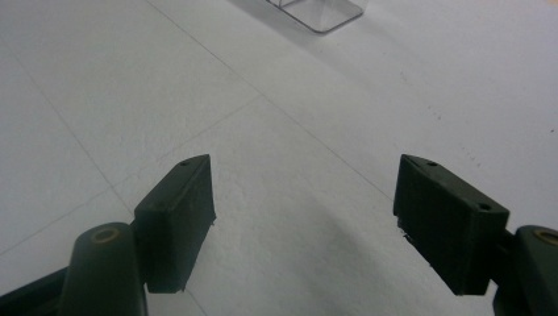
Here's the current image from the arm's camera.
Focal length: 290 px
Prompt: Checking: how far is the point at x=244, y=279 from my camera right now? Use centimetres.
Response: 11.7 cm.

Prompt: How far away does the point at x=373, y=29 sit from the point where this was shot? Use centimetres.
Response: 22.3 cm.

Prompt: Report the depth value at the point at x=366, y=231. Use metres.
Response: 0.134 m.

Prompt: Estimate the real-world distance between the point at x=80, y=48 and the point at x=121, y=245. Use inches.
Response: 6.9 in.

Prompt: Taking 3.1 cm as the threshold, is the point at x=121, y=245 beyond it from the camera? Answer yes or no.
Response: Yes.

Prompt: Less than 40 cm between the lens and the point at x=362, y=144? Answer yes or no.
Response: Yes.

